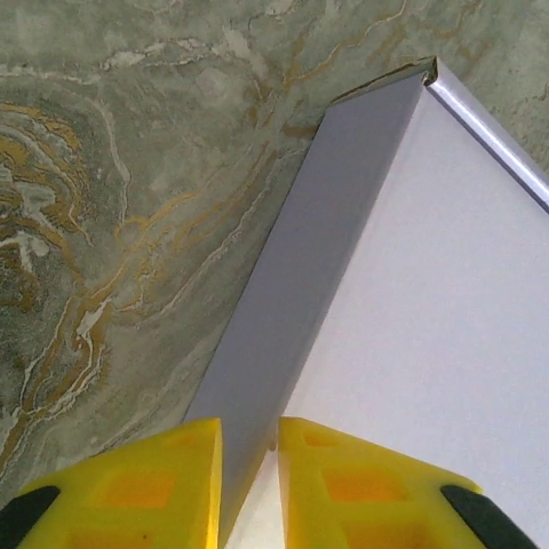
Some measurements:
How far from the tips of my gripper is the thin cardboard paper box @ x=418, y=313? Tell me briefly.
roughly 0.052 metres
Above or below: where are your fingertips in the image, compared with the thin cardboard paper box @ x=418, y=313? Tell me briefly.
The fingertips appear below the thin cardboard paper box @ x=418, y=313 in the image.
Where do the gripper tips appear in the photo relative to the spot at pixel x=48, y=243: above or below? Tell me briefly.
The gripper tips appear below the spot at pixel x=48, y=243 in the photo.
